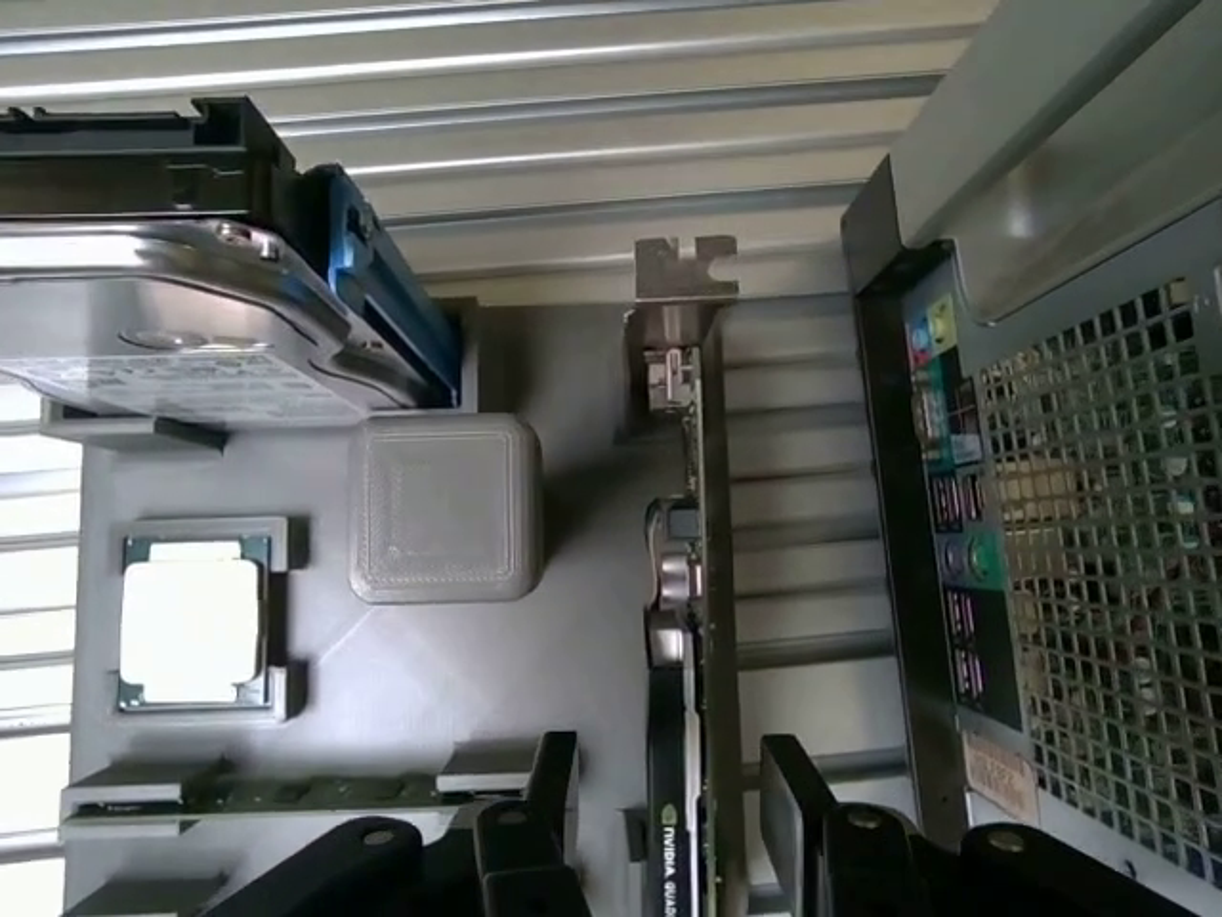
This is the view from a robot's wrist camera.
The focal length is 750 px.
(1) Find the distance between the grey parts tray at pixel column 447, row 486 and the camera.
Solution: 11.2 centimeters.
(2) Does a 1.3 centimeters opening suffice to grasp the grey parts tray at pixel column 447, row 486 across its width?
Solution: No.
